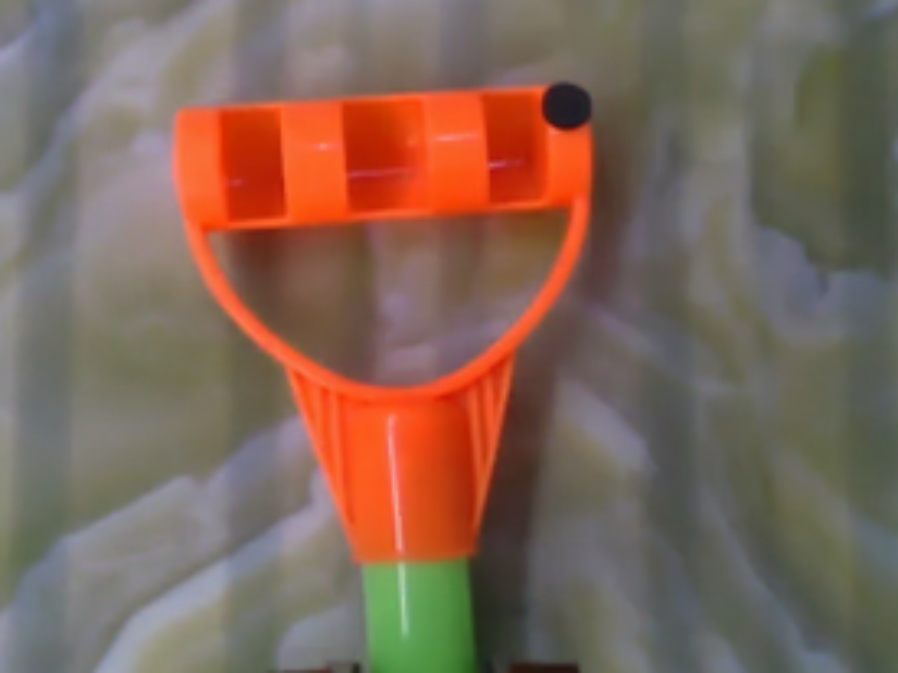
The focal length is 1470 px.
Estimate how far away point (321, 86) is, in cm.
28.8
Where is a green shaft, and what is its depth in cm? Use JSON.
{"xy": [419, 658], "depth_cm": 22.9}
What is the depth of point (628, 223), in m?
0.289
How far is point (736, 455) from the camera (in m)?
0.285
